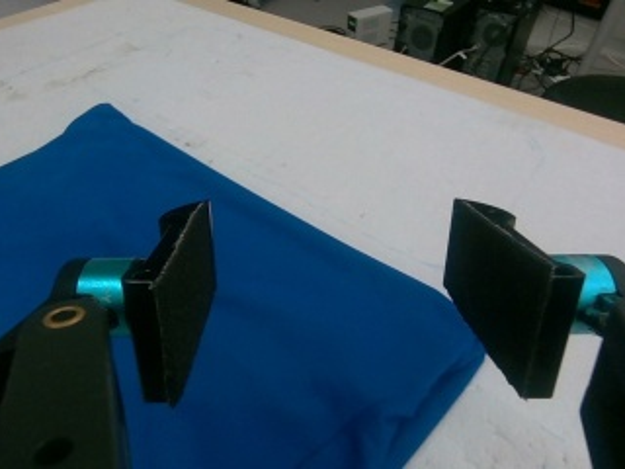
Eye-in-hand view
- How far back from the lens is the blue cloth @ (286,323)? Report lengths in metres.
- I'd say 0.221 m.
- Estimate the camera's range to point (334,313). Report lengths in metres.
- Estimated at 0.224 m.
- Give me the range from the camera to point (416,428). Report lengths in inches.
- It's 7.3 in away.
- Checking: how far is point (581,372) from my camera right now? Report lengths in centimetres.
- Estimated at 21.3 cm.
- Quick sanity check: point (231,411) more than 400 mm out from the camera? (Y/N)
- N
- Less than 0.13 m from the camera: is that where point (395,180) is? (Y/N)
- N
